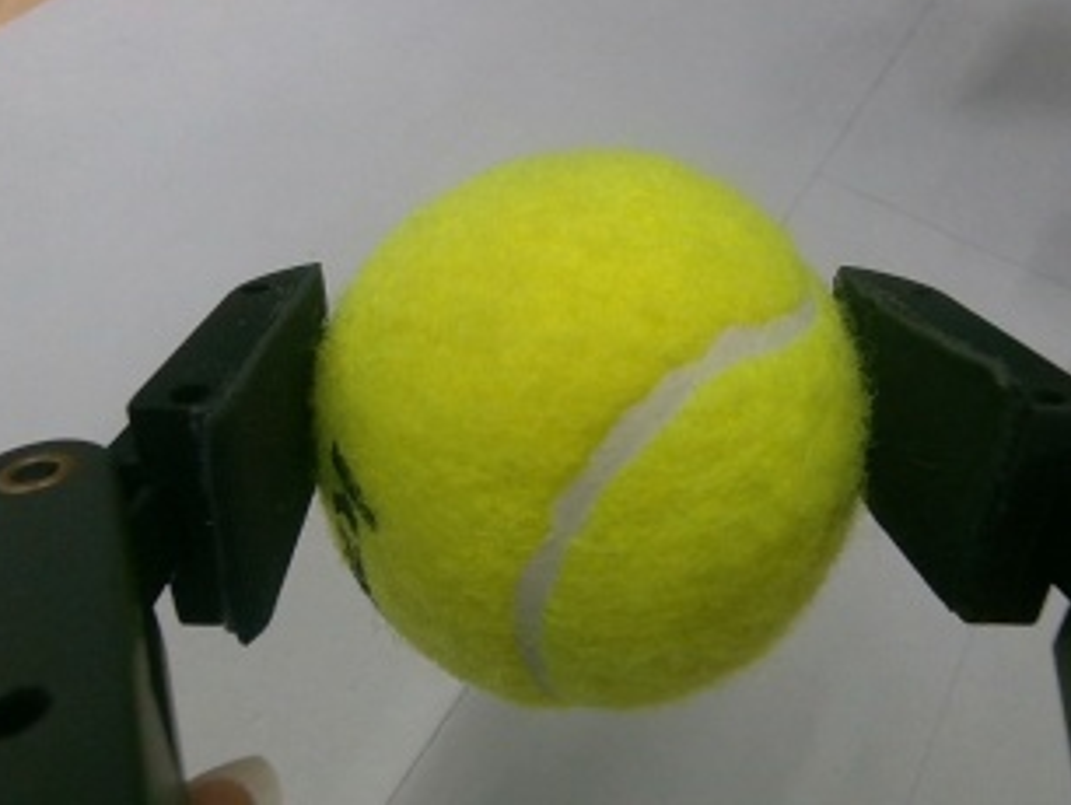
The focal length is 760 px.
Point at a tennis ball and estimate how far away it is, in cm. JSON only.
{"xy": [593, 411], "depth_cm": 7.2}
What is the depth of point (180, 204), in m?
0.25
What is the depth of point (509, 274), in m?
0.08
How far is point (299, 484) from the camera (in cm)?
9.6
